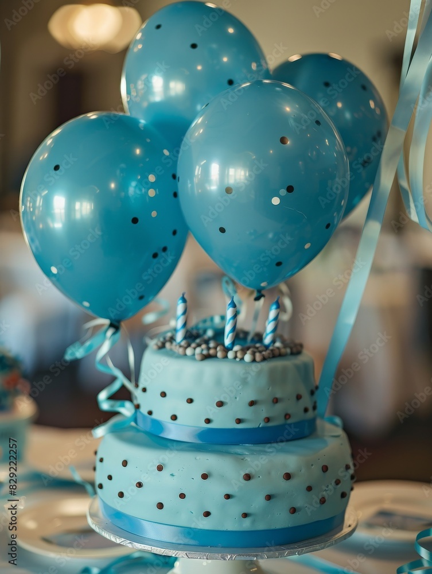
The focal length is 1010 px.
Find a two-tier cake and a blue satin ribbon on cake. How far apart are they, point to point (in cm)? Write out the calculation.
Two-tier cake: pixel (224, 446), depth ≈ 92.6 cm
Blue satin ribbon on cake: pixel (217, 535), depth ≈ 90.1 cm
Difference in the image plane ≈ 7.5 cm
Depth difference = 92.6 - 90.1 = 2.5 cm
Straight-line distance = √(difference in the image plane² + depth difference²) = √(7.5² + 2.5²) = 7.9 cm
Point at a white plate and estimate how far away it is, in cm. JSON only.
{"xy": [63, 530], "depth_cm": 113.7}
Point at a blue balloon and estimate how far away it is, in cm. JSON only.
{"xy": [104, 213], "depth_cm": 90.2}
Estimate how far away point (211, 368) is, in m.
0.931
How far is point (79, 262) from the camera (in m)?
0.916
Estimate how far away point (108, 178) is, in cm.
90.6
